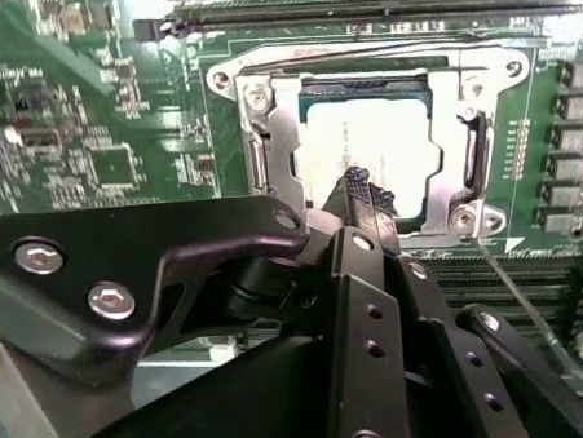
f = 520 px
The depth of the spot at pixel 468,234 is 0.186 m.
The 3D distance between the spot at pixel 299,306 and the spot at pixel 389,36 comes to 0.093 m.
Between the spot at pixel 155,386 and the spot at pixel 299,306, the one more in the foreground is the spot at pixel 299,306.
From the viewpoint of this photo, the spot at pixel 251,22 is 0.160 m away.
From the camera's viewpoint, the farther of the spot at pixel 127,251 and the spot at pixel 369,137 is the spot at pixel 369,137.
